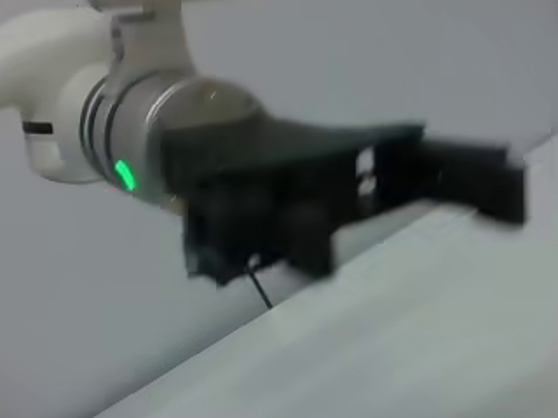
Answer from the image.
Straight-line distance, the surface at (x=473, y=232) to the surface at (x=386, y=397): 22.5 centimeters.
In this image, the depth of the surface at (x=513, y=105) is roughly 93.0 centimeters.
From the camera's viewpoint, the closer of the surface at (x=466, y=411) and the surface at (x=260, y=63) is the surface at (x=466, y=411).
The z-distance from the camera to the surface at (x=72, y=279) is 85.7 centimeters.
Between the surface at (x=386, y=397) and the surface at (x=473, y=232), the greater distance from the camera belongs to the surface at (x=473, y=232).
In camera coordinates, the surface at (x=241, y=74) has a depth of 87.6 centimeters.
